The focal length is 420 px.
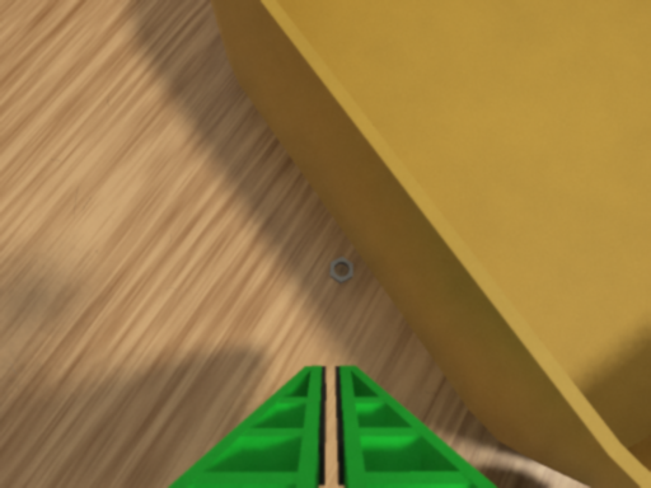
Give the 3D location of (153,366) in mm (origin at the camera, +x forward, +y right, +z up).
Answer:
(172, -71, -51)

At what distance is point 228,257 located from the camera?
0.606ft

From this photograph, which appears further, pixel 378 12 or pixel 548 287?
pixel 378 12

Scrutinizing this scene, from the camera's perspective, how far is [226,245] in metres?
0.186

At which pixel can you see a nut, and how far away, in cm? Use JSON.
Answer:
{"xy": [341, 262], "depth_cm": 18.1}

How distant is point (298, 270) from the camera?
0.184 meters

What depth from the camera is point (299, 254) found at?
7.30 inches

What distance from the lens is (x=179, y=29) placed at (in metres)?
0.217

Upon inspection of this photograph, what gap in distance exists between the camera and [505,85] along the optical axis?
0.207 metres

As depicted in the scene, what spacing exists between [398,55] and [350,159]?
4.49 inches

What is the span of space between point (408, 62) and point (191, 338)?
0.549 ft

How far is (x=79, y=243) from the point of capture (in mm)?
185

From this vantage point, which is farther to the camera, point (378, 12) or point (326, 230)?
point (378, 12)

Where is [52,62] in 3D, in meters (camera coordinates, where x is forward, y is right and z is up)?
(0.210, -0.137, 0.091)

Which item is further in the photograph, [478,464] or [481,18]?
[481,18]

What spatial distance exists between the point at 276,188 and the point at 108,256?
80 millimetres

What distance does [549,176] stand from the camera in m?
0.195

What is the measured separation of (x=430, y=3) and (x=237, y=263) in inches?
6.67
